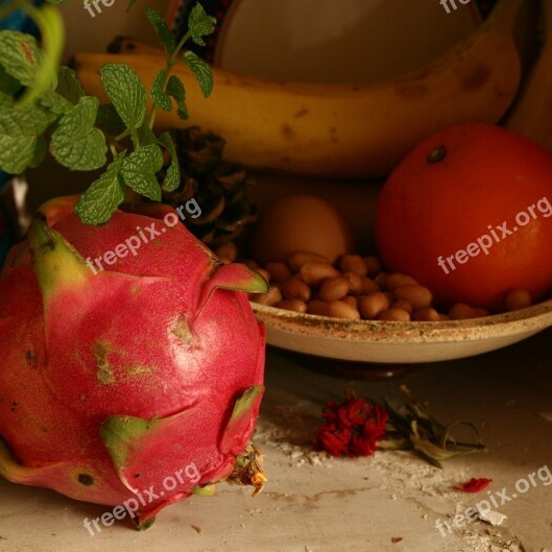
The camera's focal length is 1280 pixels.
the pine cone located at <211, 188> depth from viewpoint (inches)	23.0
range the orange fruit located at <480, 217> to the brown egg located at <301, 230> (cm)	8.4
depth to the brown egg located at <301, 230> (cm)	59.2
